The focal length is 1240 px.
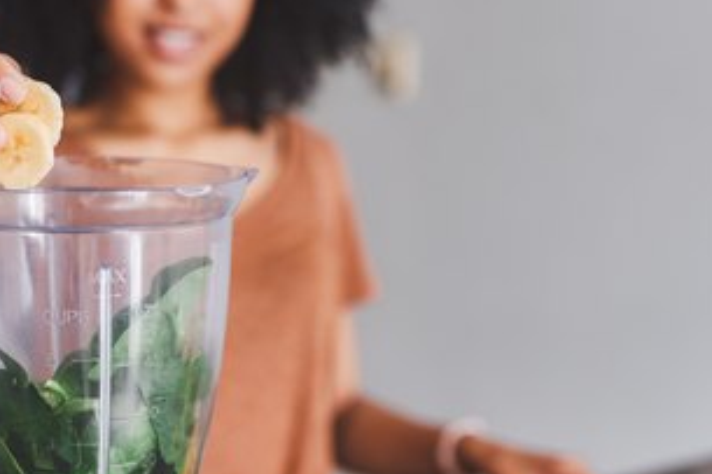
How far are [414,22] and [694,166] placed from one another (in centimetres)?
83

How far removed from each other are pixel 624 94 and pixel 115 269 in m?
2.07

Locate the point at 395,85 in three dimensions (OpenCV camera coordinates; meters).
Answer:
(0.09, -0.36, 2.97)

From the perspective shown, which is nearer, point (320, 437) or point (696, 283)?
point (320, 437)

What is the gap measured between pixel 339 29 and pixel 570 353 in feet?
4.60

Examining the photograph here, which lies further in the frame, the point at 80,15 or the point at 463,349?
the point at 463,349

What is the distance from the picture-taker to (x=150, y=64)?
1.25 metres

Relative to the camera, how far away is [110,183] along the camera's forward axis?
0.78 m

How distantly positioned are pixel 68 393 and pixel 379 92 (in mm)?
2517

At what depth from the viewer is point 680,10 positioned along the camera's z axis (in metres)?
2.41

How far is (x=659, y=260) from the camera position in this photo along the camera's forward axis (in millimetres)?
2515

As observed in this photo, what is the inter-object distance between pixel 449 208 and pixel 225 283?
229 centimetres

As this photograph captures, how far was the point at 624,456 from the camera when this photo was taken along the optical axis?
2.60 meters

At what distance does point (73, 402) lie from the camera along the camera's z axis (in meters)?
0.60

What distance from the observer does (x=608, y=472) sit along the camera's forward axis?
2622mm

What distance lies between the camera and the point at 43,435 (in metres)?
0.60

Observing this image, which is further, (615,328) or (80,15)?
(615,328)

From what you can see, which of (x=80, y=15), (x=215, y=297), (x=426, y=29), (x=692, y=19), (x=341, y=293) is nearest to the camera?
(x=215, y=297)

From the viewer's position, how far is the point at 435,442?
1.40 meters

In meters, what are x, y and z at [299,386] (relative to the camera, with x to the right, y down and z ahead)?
(-0.07, 0.18, 1.51)

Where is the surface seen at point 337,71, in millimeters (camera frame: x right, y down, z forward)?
(-24, -212, 1607)

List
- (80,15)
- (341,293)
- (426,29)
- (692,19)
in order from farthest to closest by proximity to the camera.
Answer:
(426,29) > (692,19) > (341,293) > (80,15)

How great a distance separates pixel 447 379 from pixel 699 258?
2.60ft
